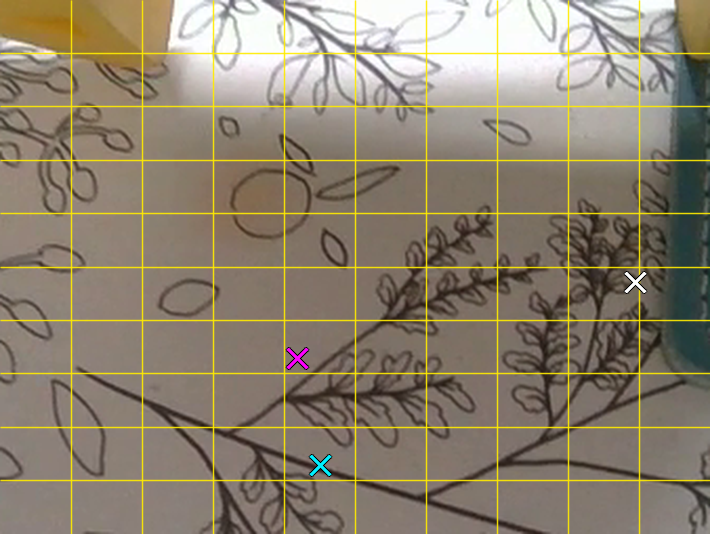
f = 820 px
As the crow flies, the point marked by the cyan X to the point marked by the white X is 4 centimeters.
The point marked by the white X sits 8 centimeters from the camera.
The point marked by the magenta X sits 9 centimeters from the camera.
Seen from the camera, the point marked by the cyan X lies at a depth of 8 centimeters.
